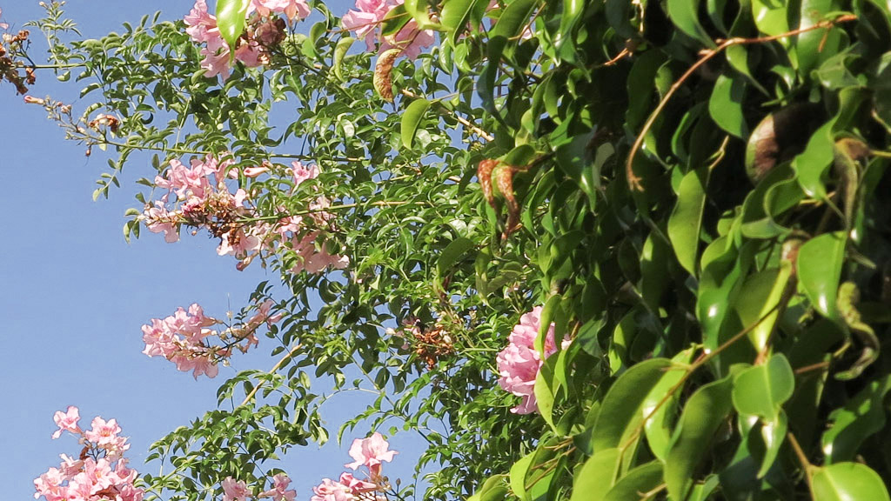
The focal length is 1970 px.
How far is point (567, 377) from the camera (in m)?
1.296
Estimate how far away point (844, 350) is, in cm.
100.8
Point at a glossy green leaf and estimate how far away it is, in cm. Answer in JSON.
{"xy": [696, 436], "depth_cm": 98.8}
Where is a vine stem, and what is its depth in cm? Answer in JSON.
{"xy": [697, 64], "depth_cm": 106.1}
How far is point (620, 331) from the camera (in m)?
1.216
